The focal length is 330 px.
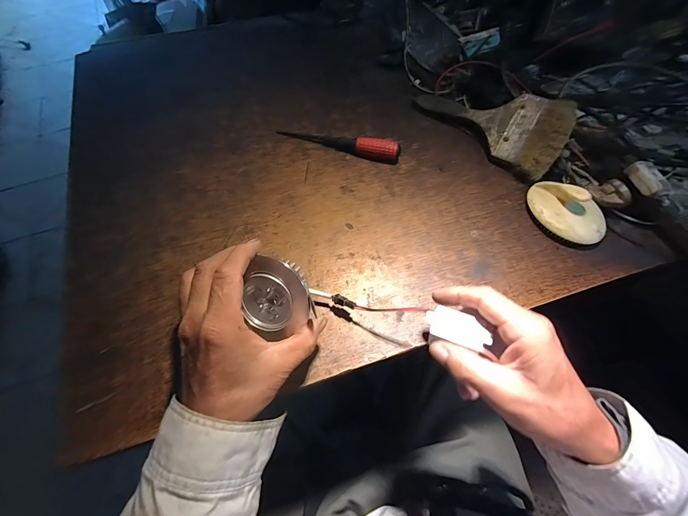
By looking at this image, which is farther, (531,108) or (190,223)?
(531,108)

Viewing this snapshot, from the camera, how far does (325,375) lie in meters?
0.312

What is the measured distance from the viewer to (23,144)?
5.398 feet

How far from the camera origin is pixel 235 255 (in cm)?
26.0

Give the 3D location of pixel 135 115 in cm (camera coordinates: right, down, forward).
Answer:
(-29.8, -20.3, 46.0)

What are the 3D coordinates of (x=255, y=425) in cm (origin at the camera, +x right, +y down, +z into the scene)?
(-6.8, 12.9, 25.5)

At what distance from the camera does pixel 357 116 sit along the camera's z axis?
0.476 metres

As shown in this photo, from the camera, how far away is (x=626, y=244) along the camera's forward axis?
1.313 feet

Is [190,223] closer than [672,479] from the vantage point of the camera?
No

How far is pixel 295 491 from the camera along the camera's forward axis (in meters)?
0.514

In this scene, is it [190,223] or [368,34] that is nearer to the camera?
[190,223]

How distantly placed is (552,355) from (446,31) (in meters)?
0.526

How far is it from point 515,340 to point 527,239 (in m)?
0.195

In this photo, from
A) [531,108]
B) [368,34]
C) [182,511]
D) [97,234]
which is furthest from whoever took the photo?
[368,34]

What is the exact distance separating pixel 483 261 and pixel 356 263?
0.473 feet

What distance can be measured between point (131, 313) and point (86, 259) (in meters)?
0.085

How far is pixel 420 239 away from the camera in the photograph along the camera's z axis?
1.268 ft

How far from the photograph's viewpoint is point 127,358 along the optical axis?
0.310 meters

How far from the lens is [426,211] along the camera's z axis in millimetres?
405

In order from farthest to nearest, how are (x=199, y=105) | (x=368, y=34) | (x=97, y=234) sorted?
(x=368, y=34) > (x=199, y=105) > (x=97, y=234)

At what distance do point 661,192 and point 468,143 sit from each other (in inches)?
8.68

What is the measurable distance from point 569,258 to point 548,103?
0.661 ft

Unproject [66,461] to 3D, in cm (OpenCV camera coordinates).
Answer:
(-22.3, 16.3, 26.4)
